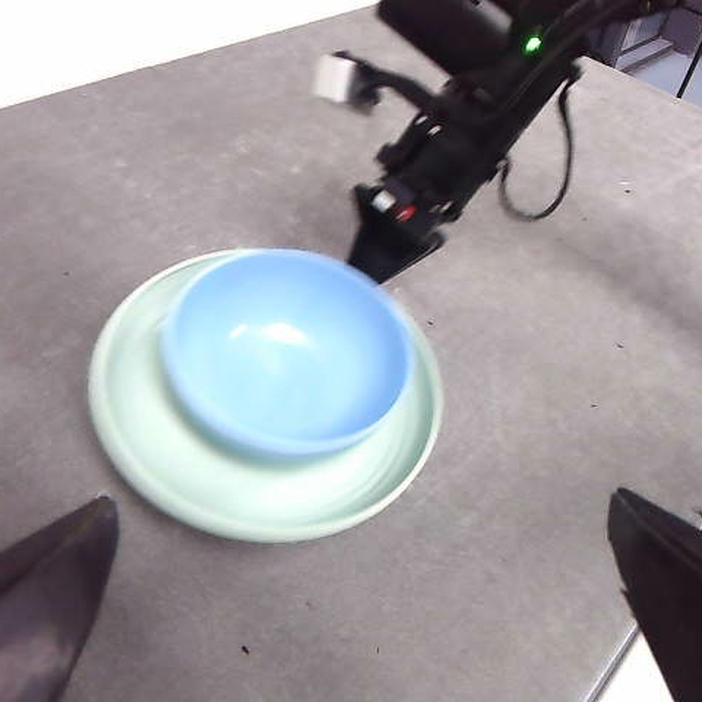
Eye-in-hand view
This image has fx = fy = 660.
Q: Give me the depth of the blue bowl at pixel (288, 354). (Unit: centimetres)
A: approx. 45.7 cm
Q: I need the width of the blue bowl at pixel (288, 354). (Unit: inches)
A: approx. 5.7 in
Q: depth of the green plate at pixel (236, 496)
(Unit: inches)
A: approx. 15.1 in
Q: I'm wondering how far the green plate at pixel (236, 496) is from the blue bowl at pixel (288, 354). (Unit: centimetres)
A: approx. 11.2 cm
